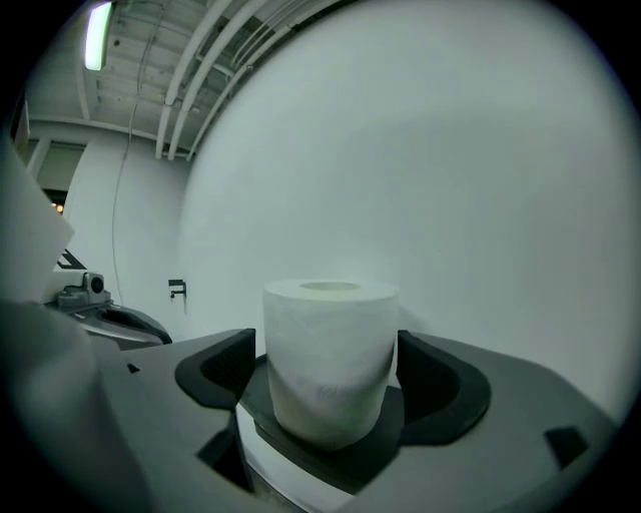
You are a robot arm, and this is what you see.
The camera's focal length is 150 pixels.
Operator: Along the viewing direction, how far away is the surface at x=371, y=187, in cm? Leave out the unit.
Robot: 14.0
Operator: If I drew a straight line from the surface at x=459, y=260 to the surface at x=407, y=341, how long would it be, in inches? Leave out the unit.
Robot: 3.2
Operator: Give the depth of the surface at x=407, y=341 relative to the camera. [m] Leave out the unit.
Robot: 0.067
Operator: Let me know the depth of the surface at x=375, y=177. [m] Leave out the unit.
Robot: 0.138
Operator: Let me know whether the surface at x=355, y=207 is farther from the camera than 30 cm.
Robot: No
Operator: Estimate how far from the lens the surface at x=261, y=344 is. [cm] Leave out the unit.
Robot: 23.0
